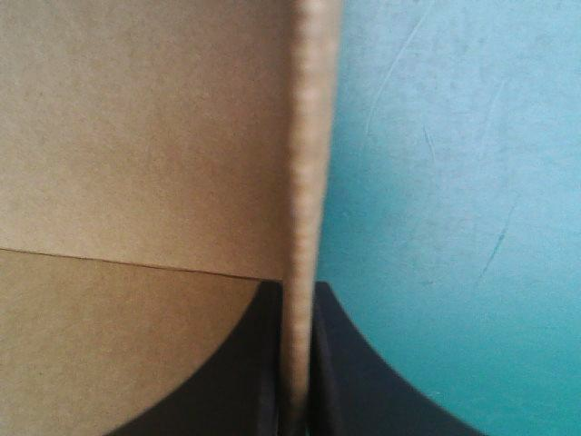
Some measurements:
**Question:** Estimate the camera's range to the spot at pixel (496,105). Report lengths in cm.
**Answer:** About 18.3 cm from the camera.

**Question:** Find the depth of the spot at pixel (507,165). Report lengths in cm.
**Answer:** Close to 18.8 cm.

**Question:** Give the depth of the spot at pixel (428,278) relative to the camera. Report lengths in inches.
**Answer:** It's roughly 7.9 in from the lens.

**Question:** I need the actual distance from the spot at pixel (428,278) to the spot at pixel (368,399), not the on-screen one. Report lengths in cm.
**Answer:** It's about 14.0 cm.

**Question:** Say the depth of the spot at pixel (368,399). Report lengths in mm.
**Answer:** About 69 mm.

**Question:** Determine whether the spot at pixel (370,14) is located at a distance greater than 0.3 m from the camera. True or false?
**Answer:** false

